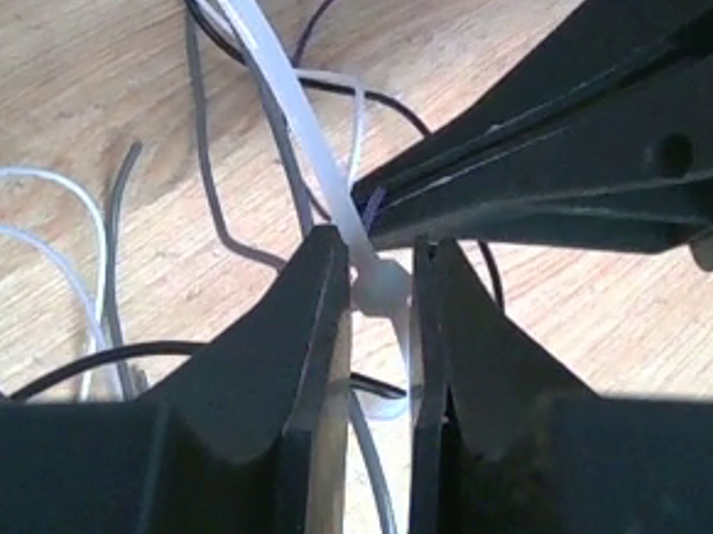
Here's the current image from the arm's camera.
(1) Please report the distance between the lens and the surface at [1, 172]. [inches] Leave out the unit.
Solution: 9.6
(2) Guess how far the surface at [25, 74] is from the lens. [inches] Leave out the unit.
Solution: 9.7
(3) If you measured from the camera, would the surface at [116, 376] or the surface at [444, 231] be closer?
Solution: surface at [444, 231]
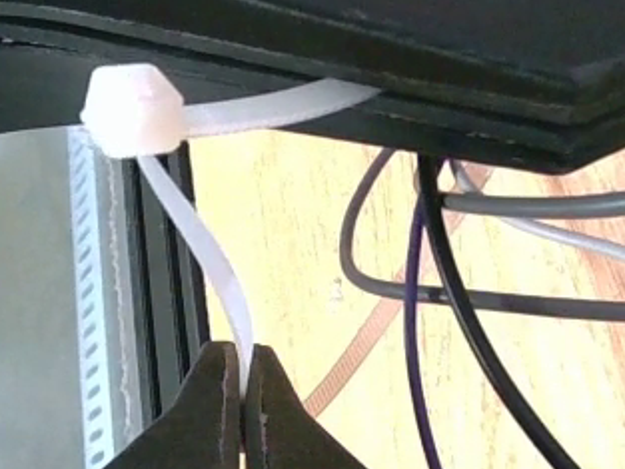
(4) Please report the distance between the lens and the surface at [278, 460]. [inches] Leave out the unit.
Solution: 3.4
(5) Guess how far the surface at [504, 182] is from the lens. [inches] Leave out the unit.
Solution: 7.6
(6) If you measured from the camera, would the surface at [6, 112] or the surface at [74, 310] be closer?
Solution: surface at [6, 112]
